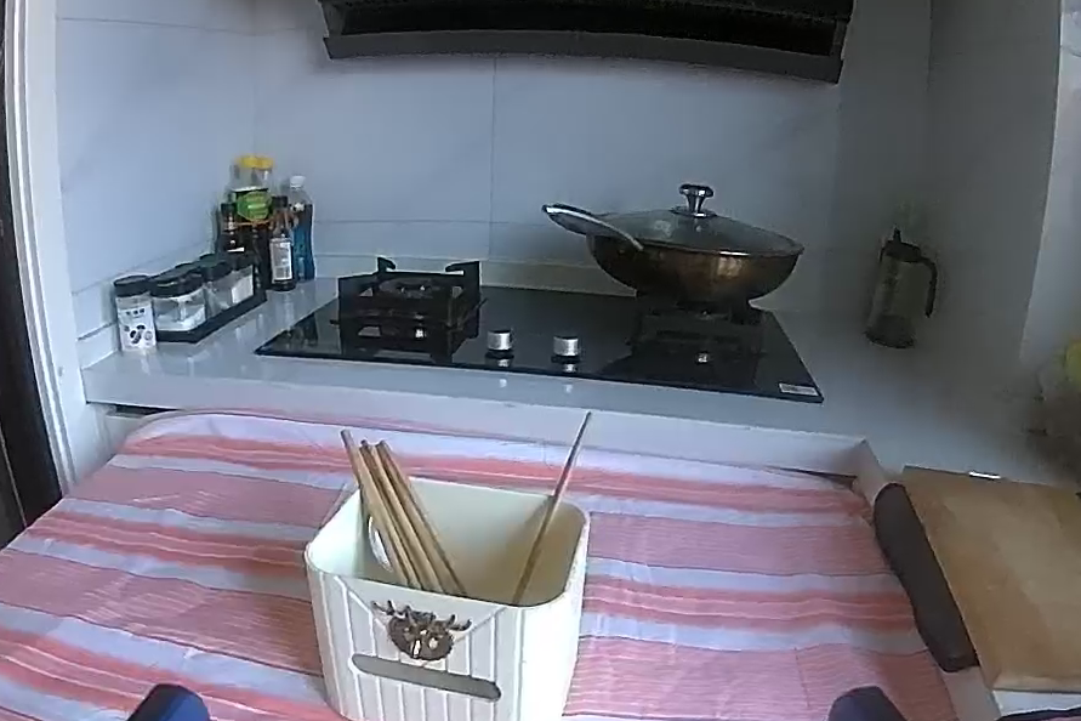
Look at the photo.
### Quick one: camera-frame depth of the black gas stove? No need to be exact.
1.09 m

